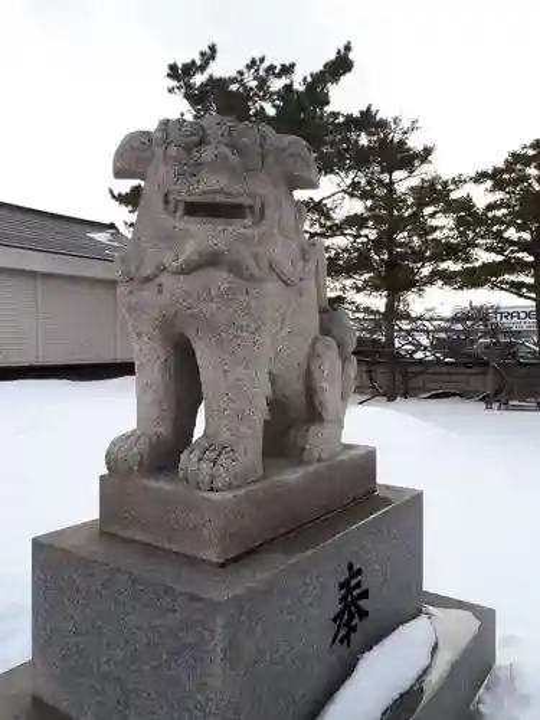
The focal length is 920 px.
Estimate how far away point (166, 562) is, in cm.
203.4
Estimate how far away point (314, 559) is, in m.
2.126
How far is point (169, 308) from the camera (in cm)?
212.6
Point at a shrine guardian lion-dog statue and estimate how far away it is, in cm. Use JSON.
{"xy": [226, 306], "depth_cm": 209.2}
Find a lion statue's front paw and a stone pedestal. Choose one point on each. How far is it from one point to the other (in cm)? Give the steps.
Lion statue's front paw: pixel (219, 465), depth ≈ 207.3 cm
Stone pedestal: pixel (232, 509), depth ≈ 204.0 cm
Offset in the image plane ≈ 9.7 cm
Depth offset = 207.3 − 204.0 = 3.3 cm
Distance = √(offset in the image plane² + depth offset²) = √(9.7² + 3.3²) = 10.2 cm
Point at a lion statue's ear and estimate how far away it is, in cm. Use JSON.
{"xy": [298, 163], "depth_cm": 223.4}
